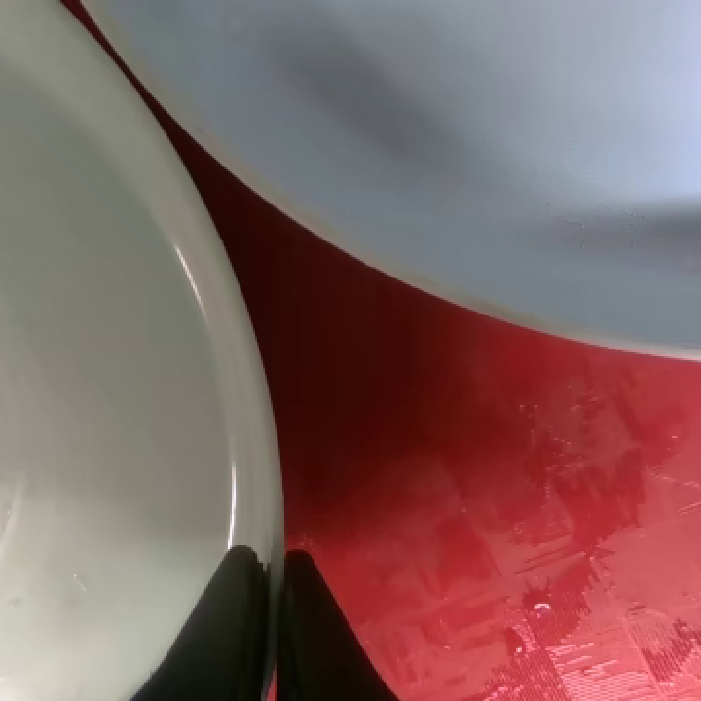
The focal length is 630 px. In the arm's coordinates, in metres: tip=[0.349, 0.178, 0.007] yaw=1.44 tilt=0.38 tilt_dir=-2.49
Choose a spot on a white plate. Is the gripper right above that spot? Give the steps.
White plate: at (604, 164)
Spot straight below the gripper: (286, 542)
Error right in the picture ≈ 0.043 m
Error up in the picture ≈ 0.060 m
Picture right, in the arm's axes = (cos(yaw), sin(yaw)) = (cos(1.44), sin(1.44)) = (0.130, 0.991)
Picture up, in the arm's axes = (-sin(yaw), cos(yaw)) = (-0.991, 0.130)
Move = error right × picture right + error up × picture up = 0.043 × (0.130, 0.991) + 0.060 × (-0.991, 0.130) = (-0.054, 0.050) m
Goal = tip + move = (0.349, 0.178) + (-0.054, 0.050) = (0.295, 0.228) m
Distance to move = √((-0.054)² + 0.050²) = 0.074 m
Lined up (within 0.02 m)? 0.074 ≥ 0.02, so no
